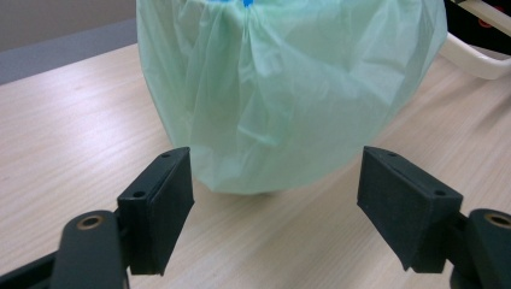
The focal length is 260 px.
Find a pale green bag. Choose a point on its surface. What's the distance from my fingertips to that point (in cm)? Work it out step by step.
Where the fingertips would meet: pixel (277, 162), depth ≈ 11.4 cm
Pale green bag: pixel (283, 90), depth ≈ 10.5 cm
Ahead = object depth − fingertip depth = 10.5 − 11.4 = -0.9 cm
Right of the fingertips ≈ 0.2 cm
Down from the fingertips ≈ -2.9 cm
Total distance = √(ahead² + right² + down²) = √((-0.9)² + 0.2² + (-2.9)²) = 3.0 cm
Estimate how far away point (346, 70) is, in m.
0.116
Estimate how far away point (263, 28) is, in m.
0.109
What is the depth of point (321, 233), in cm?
19.7
